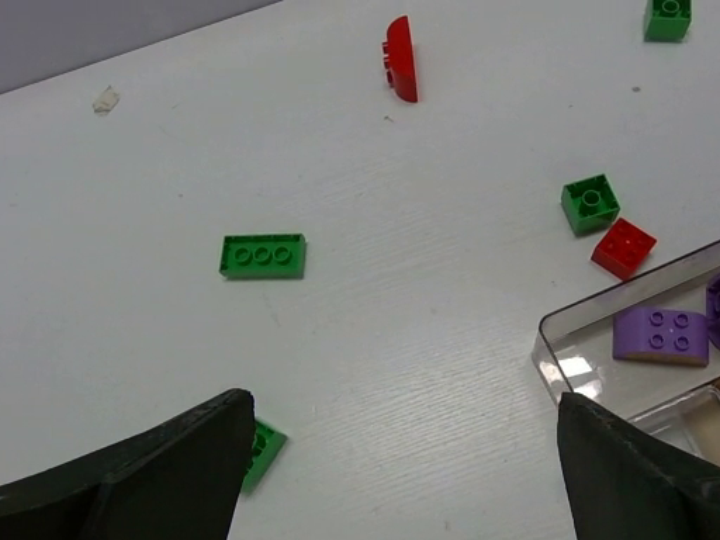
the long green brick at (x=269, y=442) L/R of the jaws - Left
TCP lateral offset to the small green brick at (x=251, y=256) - Left: 13.0 cm
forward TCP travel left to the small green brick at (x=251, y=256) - 24.1 cm
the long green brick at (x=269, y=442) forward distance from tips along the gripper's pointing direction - 10.3 cm
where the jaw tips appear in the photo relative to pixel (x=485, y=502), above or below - Above
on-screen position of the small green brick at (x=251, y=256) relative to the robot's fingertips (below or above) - Above
